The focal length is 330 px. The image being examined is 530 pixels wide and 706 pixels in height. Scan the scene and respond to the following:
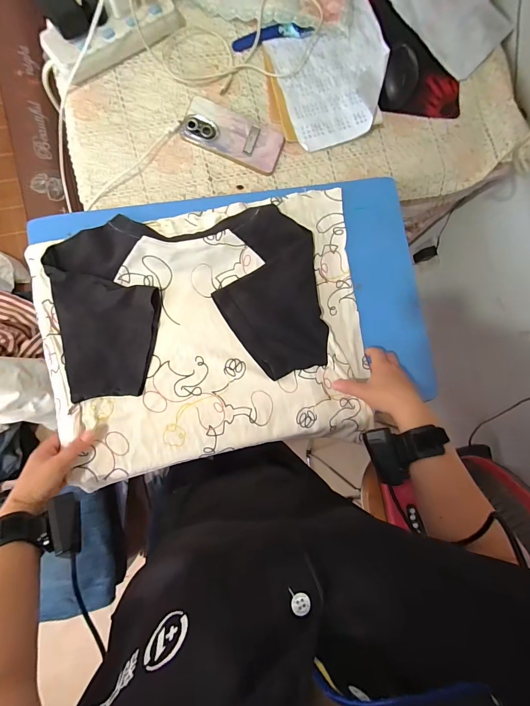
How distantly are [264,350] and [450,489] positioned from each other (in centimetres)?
30.3

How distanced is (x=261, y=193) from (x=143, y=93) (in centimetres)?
25.4

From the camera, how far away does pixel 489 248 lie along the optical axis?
31.09 inches

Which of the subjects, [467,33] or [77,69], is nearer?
[77,69]

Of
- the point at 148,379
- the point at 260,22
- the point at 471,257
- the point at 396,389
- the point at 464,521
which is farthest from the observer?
the point at 471,257

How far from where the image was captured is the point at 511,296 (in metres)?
0.767

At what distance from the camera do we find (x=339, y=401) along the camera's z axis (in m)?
0.529

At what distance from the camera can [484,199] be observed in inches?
30.44

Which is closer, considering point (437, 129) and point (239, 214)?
point (239, 214)

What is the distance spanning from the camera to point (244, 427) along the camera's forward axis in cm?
51.6

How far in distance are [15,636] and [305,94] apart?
0.816m

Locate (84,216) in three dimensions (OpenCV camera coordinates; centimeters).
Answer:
(-27.7, -20.9, 50.6)

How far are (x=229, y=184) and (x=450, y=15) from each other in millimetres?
536

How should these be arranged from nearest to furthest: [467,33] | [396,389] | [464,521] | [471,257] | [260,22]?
1. [464,521]
2. [396,389]
3. [260,22]
4. [467,33]
5. [471,257]

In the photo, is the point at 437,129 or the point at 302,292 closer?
the point at 302,292

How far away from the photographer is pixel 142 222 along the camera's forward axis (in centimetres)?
50.1

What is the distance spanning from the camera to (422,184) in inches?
24.69

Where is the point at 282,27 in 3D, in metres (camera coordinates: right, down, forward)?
(0.030, -0.560, 0.568)

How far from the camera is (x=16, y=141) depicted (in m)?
0.826

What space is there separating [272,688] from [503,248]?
908 mm

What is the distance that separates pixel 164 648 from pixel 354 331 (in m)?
0.464

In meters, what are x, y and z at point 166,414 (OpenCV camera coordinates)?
(-0.149, 0.093, 0.501)

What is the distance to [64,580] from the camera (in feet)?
2.213
